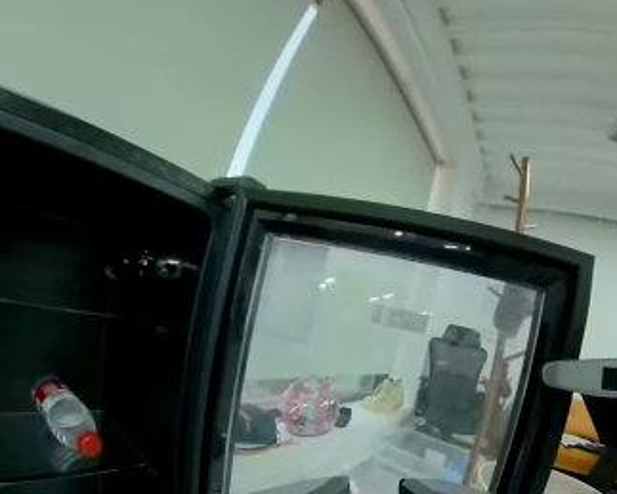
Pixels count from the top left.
more remote of the point at x=340, y=119 and the point at x=400, y=212	The point at x=340, y=119.
the point at x=553, y=140 camera depth	2.08 m.
nearer the camera, the point at x=190, y=468 or the point at x=421, y=391	The point at x=421, y=391.
the point at x=417, y=168 depth from viewpoint	2.26 m.
lens-to-point at x=417, y=206 distance	2.30 m.
